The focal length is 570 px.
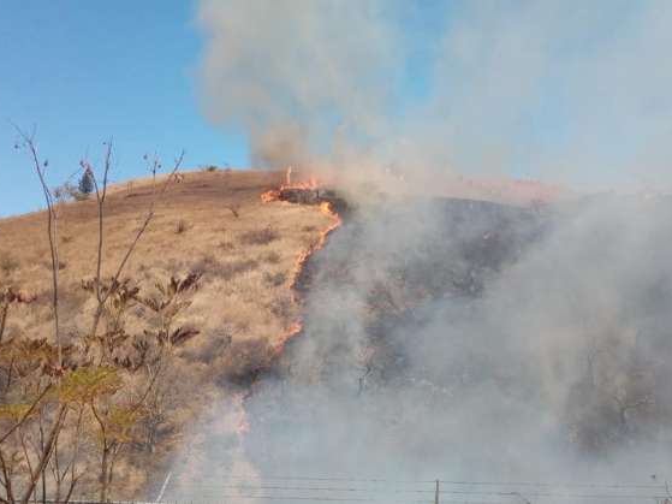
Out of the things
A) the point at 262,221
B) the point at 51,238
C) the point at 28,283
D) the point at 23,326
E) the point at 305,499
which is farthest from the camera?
the point at 262,221

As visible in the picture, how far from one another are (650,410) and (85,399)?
15.9 m

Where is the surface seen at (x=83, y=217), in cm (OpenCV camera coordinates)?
(-1602, -222, 3729)

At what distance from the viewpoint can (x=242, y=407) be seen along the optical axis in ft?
55.1

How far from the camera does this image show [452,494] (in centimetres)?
1353

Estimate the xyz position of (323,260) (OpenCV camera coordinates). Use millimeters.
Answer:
(-519, 371, 25272)

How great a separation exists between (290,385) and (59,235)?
69.6 ft

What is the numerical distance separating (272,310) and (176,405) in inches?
223

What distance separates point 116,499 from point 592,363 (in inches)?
558

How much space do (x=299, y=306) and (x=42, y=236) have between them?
18.6m

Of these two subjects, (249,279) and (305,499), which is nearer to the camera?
(305,499)

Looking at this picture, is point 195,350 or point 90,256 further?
point 90,256

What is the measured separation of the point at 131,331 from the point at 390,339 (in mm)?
9036

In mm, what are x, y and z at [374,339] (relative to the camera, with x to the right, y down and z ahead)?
(1347, 3057, 19767)

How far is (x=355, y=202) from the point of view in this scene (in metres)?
32.2

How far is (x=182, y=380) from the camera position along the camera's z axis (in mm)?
17790

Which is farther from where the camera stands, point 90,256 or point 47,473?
point 90,256

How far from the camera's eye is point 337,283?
23.3 meters

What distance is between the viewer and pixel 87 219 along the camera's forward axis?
36.3 meters

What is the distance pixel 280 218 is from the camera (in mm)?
31207

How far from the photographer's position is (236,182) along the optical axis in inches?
1867

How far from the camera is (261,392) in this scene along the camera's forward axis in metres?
17.3

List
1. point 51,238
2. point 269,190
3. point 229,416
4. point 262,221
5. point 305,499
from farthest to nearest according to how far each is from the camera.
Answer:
point 269,190, point 262,221, point 229,416, point 305,499, point 51,238
